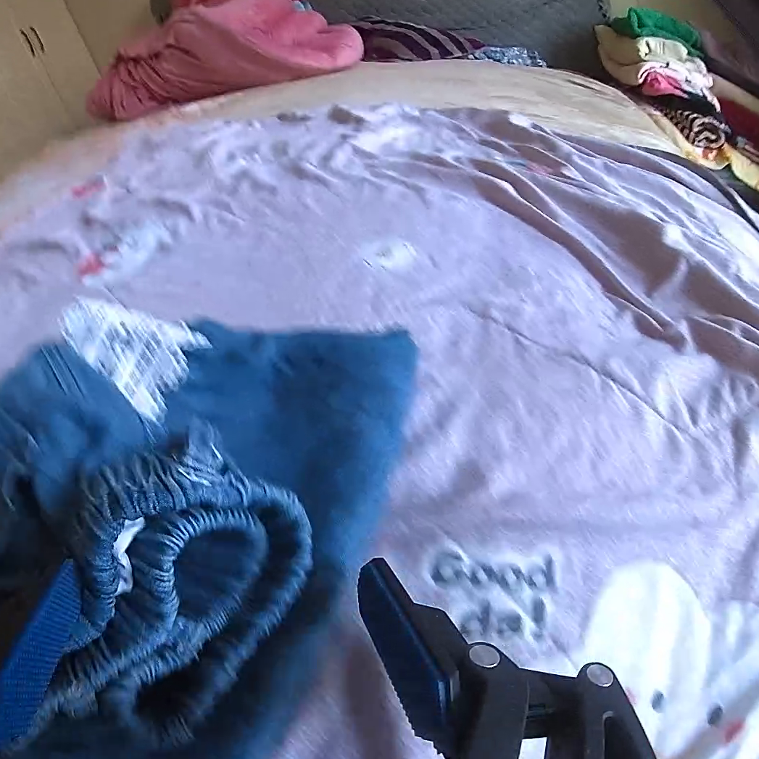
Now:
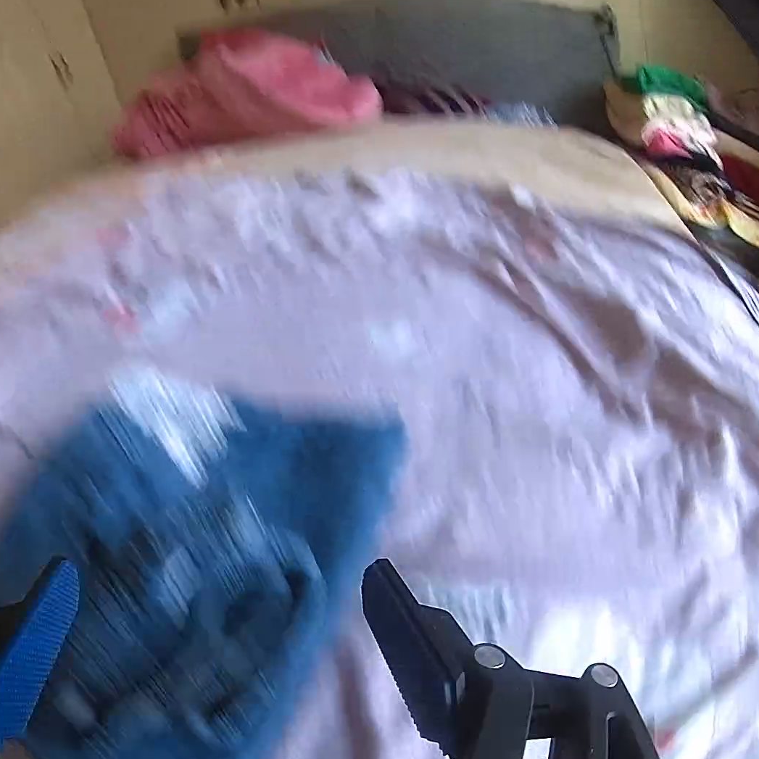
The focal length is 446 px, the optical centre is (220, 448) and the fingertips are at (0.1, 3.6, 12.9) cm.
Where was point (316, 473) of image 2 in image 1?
[310, 411]
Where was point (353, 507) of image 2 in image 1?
[357, 449]
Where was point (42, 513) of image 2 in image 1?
out of view
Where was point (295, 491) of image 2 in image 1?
[281, 431]
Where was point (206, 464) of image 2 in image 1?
[165, 393]
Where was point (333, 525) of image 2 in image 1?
[332, 473]
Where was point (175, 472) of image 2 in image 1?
[126, 404]
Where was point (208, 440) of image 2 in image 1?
[167, 366]
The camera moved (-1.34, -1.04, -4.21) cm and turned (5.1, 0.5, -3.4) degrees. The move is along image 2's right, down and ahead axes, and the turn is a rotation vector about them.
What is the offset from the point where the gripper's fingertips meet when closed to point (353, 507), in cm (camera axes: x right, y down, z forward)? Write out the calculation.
Same point in image 1: (357, 449)
Lens distortion: too large to triangulate
Depth ≈ 18.7 cm
Right of the camera ≈ 5.8 cm
Down from the camera ≈ 2.6 cm
From the fingertips = (right, down, depth) - fingertips = (5.8, 2.6, 18.7) - (0.1, 3.6, 12.9) = (5.7, -1.0, 5.8) cm
Between the fingers? no
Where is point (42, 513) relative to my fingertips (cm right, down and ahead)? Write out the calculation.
Same point in image 1: out of view, so can't triangulate
Depth ≈ 21.1 cm
Right of the camera ≈ -9.0 cm
Down from the camera ≈ 3.3 cm
From the fingertips = (right, down, depth) - fingertips = (-9.0, 3.3, 21.1) - (0.1, 3.6, 12.9) = (-9.1, -0.3, 8.2) cm
Between the fingers? no
